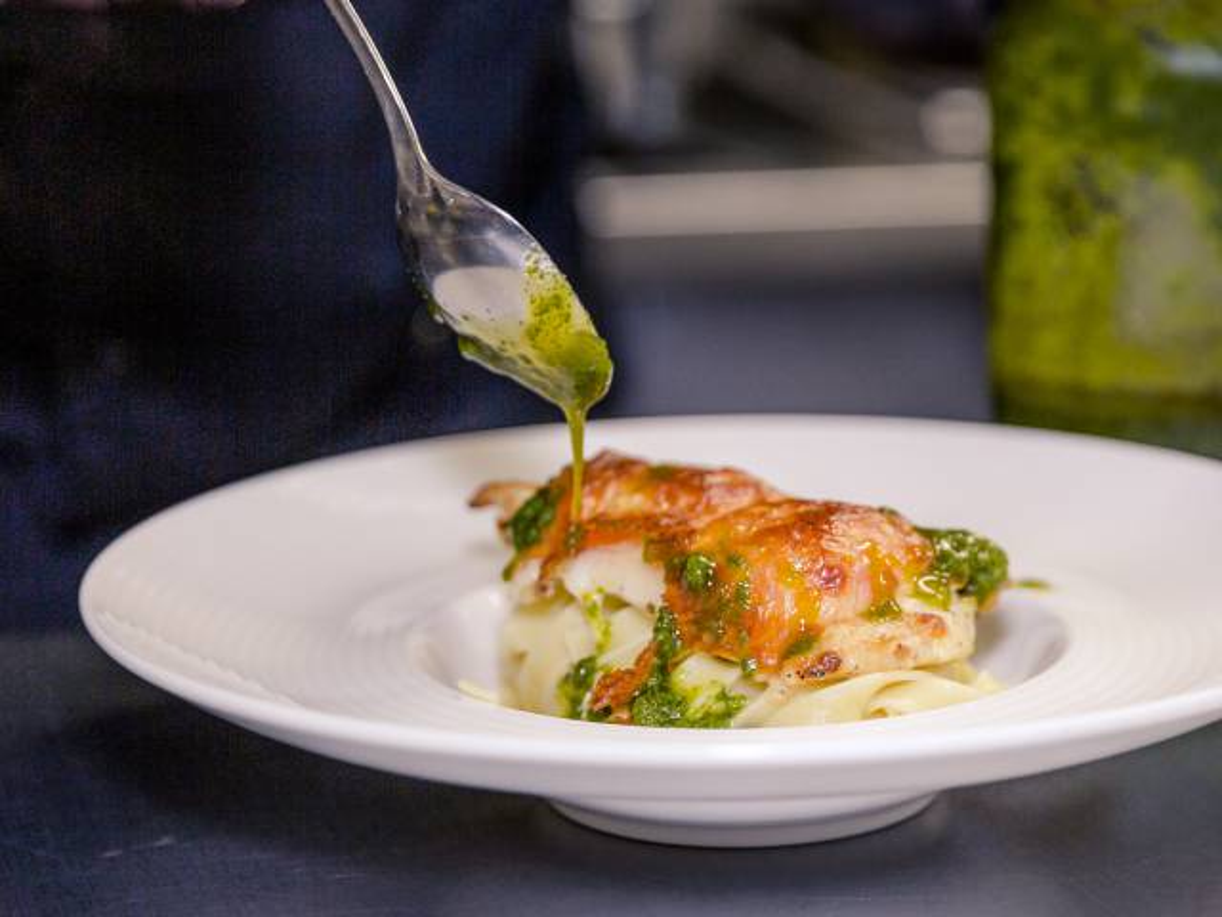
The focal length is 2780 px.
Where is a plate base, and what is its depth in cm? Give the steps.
Position in the image: (743, 824)
Edge pixels: (560, 812), (930, 801)
Apparent size = √((930 - 560)² + (812 - 801)²) = 370 px
Physical size ≈ 9.0 cm
Distance from the camera = focal length · physical size / apparent size = 2780 · 9.0 / 370 = 67.6 cm
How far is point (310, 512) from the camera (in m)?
0.861
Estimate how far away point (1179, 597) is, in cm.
77.5
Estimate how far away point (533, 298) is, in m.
0.765
